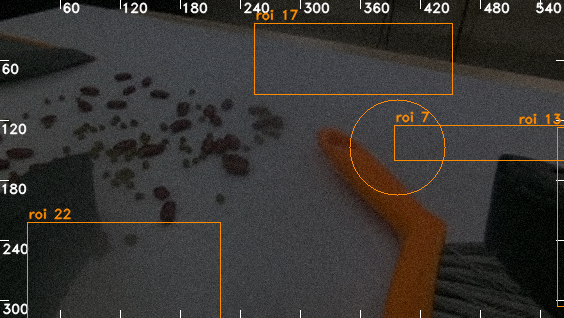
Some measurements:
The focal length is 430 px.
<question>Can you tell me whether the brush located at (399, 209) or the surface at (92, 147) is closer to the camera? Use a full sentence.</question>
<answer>Between the brush located at (399, 209) and the surface at (92, 147), the one more in the foreground is the brush located at (399, 209).</answer>
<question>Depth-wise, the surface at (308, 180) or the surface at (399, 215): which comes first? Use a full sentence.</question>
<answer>In this photo, of the surface at (308, 180) and the surface at (399, 215), the one closer to the camera is the surface at (399, 215).</answer>
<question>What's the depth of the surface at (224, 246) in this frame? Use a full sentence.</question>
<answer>The surface at (224, 246) lies at roughly 8.0 in from the camera.</answer>
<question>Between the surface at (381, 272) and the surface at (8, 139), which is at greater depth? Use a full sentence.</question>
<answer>Between the surface at (381, 272) and the surface at (8, 139), the object deeper in the scene is the surface at (8, 139).</answer>
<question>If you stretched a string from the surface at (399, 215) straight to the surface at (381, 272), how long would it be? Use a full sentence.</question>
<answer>distance from the surface at (399, 215) to the surface at (381, 272) is roughly 1.2 in</answer>
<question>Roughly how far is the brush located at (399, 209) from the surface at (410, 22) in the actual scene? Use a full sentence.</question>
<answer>Measured point to point, the brush located at (399, 209) and the surface at (410, 22) are 53.9 in apart.</answer>
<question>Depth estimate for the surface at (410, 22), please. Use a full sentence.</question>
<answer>The estimated depth of the surface at (410, 22) from the camera is 56.7 in.</answer>
